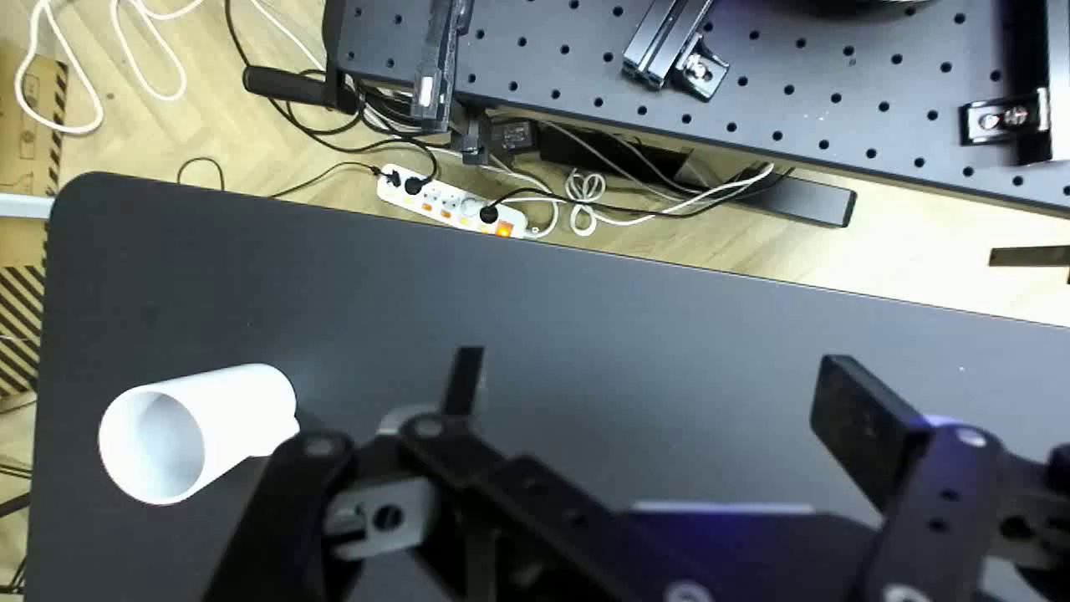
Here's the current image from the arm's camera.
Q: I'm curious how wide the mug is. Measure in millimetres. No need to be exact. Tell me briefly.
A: About 81 mm across.
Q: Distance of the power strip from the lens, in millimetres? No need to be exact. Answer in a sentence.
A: I'd estimate 1333 mm.
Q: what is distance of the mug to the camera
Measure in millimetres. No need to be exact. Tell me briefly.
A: About 459 mm from the camera.
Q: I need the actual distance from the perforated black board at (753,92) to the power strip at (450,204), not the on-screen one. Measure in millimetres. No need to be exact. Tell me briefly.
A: 942 mm or so.
